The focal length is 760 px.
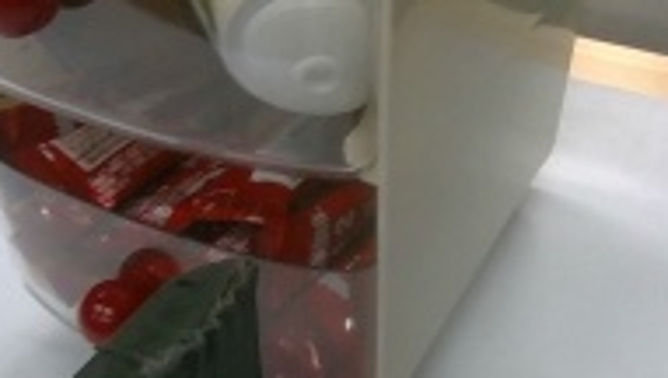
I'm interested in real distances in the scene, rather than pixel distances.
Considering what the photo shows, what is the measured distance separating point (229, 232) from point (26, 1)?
68 mm

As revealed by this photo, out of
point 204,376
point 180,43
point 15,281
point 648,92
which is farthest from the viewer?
point 648,92

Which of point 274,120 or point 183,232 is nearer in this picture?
point 274,120

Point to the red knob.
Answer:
[110, 309]

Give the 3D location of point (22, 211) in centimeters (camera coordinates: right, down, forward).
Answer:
(-8.2, 0.7, 21.6)

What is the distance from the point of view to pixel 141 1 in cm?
15.1

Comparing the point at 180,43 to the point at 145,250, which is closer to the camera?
the point at 180,43

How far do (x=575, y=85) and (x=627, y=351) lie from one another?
0.576 ft

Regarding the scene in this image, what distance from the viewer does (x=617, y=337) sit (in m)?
0.247

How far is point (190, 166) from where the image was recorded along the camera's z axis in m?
0.196

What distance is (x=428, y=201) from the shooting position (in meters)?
0.178

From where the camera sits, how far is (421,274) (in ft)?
0.623

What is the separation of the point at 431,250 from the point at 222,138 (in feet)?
0.204

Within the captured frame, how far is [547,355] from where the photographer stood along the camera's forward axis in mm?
242

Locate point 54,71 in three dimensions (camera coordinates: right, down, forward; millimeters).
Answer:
(-56, -23, 166)

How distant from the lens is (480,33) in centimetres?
17.4

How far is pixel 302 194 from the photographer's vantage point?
0.593 ft
